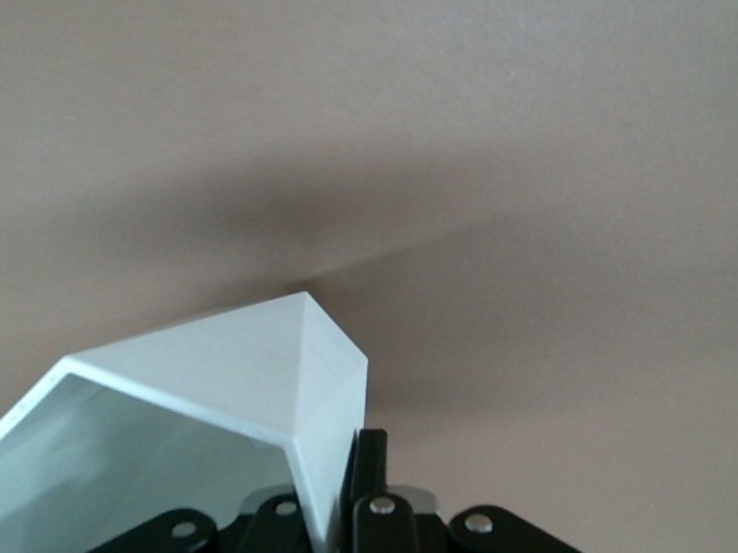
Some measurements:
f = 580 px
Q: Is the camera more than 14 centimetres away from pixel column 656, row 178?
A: yes
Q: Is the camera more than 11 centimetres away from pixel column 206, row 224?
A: yes
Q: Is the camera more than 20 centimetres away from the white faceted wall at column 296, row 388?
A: no
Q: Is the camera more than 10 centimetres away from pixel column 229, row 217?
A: yes
